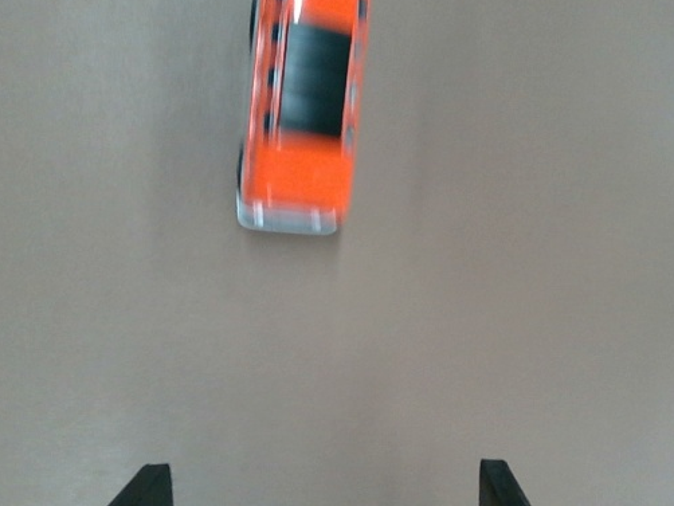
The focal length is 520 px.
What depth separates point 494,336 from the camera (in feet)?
0.99

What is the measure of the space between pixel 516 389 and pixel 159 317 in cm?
20.9

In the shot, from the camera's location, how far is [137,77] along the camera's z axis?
0.25 metres

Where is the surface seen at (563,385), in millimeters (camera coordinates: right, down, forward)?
(142, 84, 317)

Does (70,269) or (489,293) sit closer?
(70,269)

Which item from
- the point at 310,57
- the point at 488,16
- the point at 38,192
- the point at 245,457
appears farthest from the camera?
the point at 488,16

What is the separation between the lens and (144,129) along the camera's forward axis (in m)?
0.25

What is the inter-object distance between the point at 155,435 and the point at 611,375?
278 mm

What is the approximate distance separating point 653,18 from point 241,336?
12.46 inches

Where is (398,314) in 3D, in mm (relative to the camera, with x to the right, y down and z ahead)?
(34, 35, 288)

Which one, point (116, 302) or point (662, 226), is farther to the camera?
point (662, 226)

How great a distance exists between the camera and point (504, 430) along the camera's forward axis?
30.8cm

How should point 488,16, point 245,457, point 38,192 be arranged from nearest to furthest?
point 38,192
point 245,457
point 488,16

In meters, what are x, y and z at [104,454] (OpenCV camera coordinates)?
(-0.113, 0.098, 0.254)

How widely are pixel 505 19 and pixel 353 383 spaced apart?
0.730 ft

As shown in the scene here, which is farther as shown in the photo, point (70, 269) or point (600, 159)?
point (600, 159)

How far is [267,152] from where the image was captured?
0.723ft

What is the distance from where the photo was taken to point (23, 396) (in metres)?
0.24

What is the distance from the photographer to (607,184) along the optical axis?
31.8 centimetres

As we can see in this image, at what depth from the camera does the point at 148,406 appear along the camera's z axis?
0.26 meters

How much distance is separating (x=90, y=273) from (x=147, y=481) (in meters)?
0.14

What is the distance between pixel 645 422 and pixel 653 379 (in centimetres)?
3.0

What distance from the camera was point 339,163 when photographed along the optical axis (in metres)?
0.23
